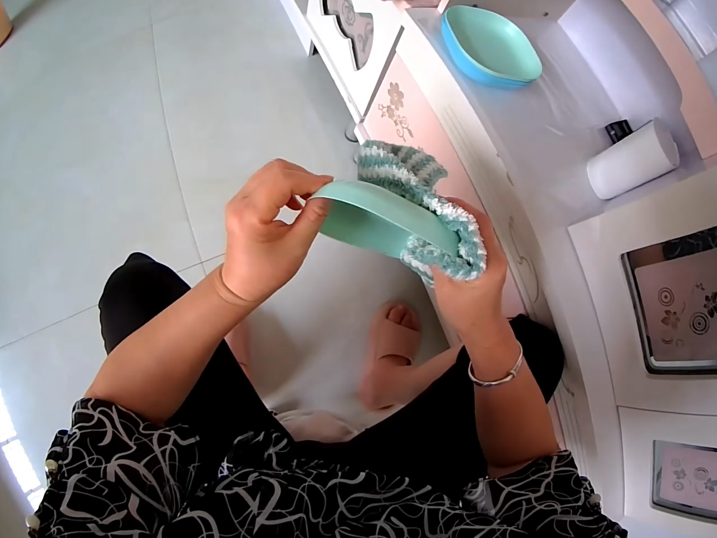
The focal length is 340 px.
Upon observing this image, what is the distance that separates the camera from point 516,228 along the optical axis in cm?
37.5

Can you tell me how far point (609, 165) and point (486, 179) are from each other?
7.26 inches

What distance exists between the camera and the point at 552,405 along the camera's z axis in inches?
16.58

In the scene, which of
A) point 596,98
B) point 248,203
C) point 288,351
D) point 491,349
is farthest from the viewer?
point 288,351

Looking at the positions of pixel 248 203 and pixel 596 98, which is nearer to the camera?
pixel 248 203

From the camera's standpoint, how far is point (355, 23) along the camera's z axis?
0.531 metres

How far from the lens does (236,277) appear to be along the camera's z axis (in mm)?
235

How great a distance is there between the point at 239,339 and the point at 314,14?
73.9 centimetres

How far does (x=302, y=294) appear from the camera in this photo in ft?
2.359

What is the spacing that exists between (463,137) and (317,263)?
0.452 metres

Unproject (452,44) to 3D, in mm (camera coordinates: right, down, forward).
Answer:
(113, -260, 326)

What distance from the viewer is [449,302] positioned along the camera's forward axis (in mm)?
263

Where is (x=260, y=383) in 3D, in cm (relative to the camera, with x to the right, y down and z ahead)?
(-19.0, 22.6, 62.5)

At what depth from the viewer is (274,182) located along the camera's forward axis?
20.8 centimetres

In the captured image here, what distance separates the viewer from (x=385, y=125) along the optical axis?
0.563 meters

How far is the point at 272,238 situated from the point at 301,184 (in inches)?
1.59

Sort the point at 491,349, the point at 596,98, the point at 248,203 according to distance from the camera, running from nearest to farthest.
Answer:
the point at 248,203, the point at 491,349, the point at 596,98

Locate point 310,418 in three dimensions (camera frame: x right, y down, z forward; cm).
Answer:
(-7.4, 23.9, 50.5)

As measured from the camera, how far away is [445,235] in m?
0.223

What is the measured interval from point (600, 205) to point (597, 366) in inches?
8.33

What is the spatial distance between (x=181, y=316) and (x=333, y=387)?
518 mm

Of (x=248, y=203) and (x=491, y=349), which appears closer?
(x=248, y=203)
